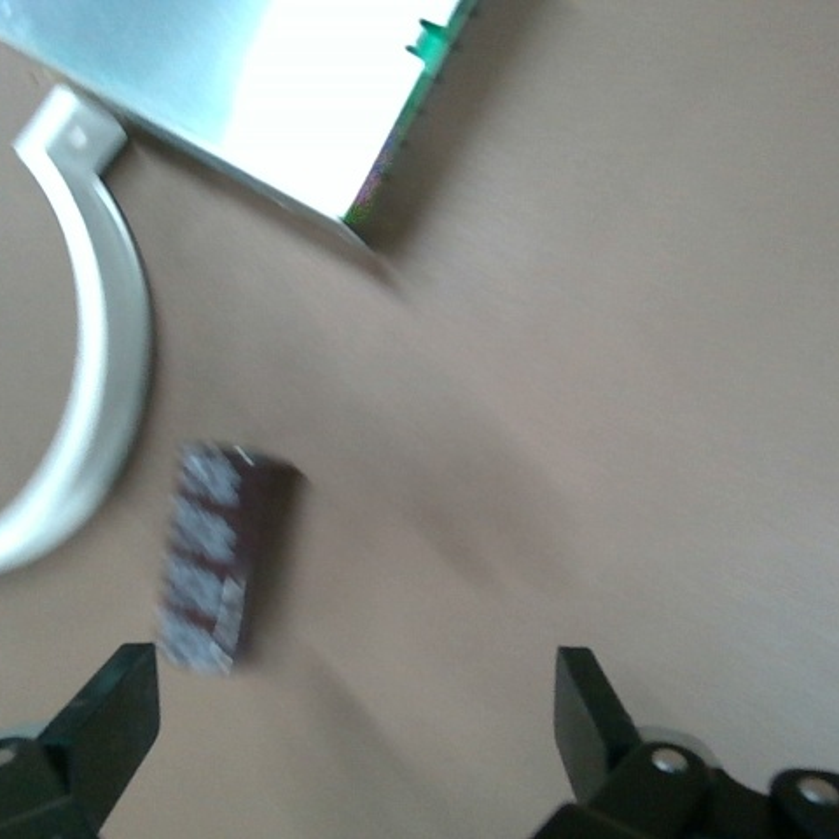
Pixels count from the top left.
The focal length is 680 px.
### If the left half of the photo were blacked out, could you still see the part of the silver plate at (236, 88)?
No

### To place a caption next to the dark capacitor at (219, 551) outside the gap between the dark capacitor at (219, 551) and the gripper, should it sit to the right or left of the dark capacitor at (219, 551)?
Left

